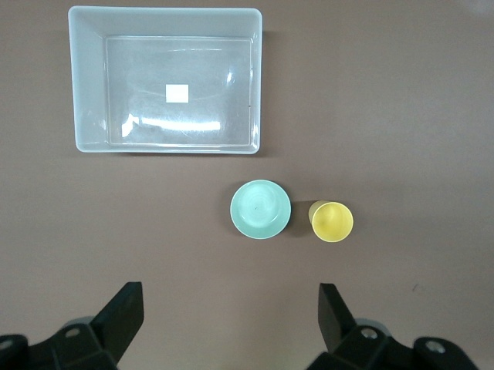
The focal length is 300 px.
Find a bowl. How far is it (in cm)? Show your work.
Position in the image: (261, 208)
Opposite edges: (230, 209), (290, 209)
Size in the image = 290 - 230 = 60 px
True size: about 12.5 cm
Distance = focal length * true size / size in the image = 300 * 12.5 / 60 = 62.5 cm
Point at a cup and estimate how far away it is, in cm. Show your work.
Position in the image: (332, 221)
Opposite edges: (309, 221), (353, 221)
Size in the image = 353 - 309 = 44 px
True size: about 8.4 cm
Distance = focal length * true size / size in the image = 300 * 8.4 / 44 = 57.3 cm
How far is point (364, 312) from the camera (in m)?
0.671
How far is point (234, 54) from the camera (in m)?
0.597
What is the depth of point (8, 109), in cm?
60.5
